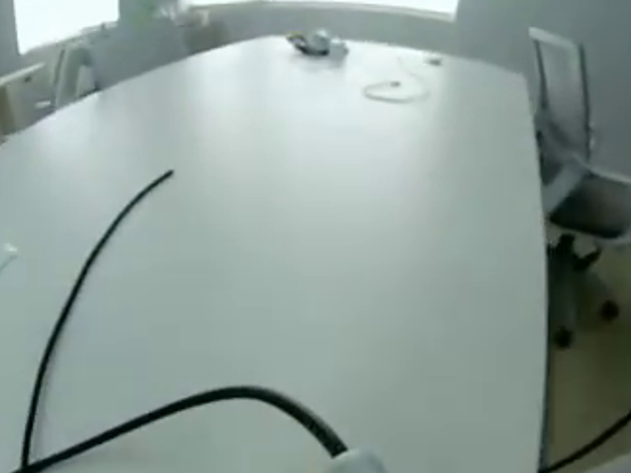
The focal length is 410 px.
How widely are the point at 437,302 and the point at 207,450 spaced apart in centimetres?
21.8

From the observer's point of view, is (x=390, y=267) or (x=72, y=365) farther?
(x=390, y=267)

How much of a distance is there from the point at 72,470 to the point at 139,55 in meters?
1.432

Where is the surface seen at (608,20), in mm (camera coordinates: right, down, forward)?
(1397, -1228, 1490)

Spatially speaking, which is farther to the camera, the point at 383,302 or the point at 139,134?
the point at 139,134

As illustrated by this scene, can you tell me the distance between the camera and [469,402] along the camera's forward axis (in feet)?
0.818

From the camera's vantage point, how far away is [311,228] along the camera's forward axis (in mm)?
422

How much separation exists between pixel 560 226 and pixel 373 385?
42.61 inches

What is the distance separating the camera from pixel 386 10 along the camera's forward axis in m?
1.998

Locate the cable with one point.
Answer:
[70,300]

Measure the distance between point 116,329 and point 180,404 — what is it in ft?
0.361

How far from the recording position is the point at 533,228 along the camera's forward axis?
437 mm

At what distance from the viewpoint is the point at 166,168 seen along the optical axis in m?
0.558

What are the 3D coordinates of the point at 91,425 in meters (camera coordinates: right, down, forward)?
(-0.164, 0.122, 0.236)

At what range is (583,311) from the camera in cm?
146.4

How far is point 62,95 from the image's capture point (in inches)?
57.58

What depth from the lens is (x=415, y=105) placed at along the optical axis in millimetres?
818

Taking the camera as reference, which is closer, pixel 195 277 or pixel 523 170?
pixel 195 277
